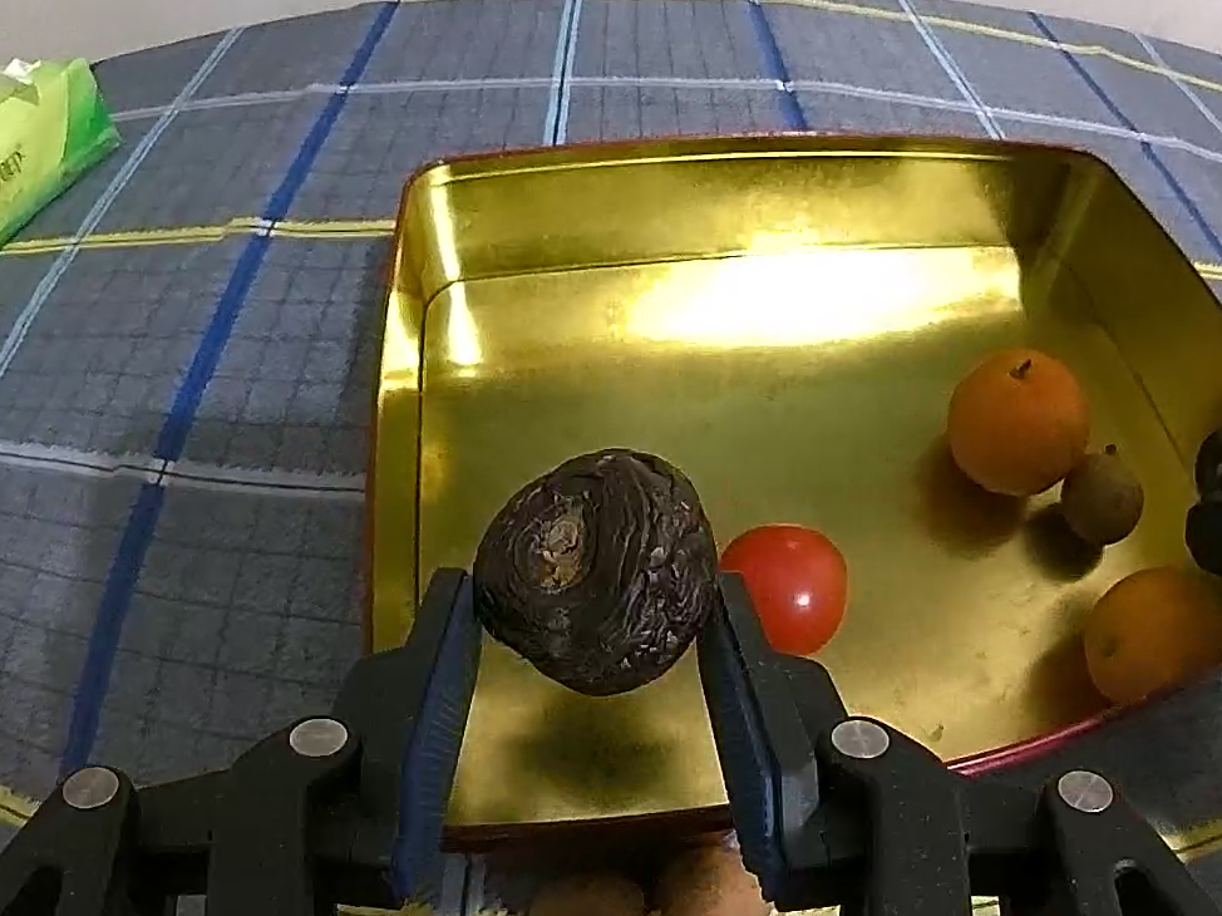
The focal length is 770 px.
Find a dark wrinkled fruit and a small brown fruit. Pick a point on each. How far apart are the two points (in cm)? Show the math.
Dark wrinkled fruit: pixel (596, 571), depth ≈ 10.9 cm
Small brown fruit: pixel (1102, 496), depth ≈ 17.0 cm
Offset in the image plane ≈ 13.5 cm
Depth offset = 17.0 − 10.9 = 6.1 cm
Straight-line distance = √(offset in the image plane² + depth offset²) = √(13.5² + 6.1²) = 14.8 cm
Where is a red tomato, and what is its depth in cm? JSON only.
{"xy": [788, 586], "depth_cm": 15.4}
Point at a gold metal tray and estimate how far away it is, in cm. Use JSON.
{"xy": [706, 213], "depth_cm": 23.8}
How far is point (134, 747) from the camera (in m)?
0.153
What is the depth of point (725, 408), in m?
0.217
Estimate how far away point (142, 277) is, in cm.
26.2
